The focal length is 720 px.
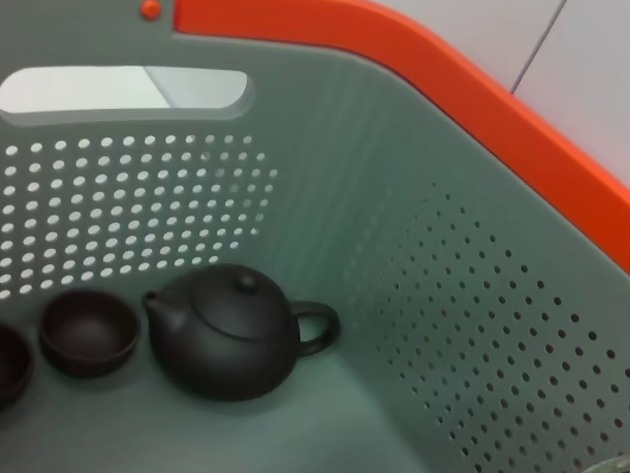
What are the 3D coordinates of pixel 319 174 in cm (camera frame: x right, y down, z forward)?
(0.3, -3.3, 38.8)

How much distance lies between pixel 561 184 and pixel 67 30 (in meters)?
0.204

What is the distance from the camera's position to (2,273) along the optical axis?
335 mm

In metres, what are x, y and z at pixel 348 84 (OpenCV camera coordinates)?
(0.016, -0.075, 0.354)

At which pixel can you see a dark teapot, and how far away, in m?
(229, 334), 0.351 m

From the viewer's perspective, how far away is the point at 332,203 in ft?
1.302

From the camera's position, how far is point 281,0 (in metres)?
0.317

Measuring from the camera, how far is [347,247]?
40.2cm

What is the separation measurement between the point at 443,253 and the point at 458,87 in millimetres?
79

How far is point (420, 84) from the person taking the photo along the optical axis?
0.342 m

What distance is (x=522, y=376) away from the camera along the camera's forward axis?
0.328 m

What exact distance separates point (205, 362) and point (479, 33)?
0.682 ft

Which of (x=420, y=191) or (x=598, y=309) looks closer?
(x=598, y=309)

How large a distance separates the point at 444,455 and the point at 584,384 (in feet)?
0.323

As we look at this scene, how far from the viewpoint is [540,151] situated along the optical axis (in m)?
0.302

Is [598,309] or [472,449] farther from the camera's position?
[472,449]

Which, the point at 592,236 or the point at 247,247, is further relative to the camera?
the point at 247,247

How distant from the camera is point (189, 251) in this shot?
1.278ft
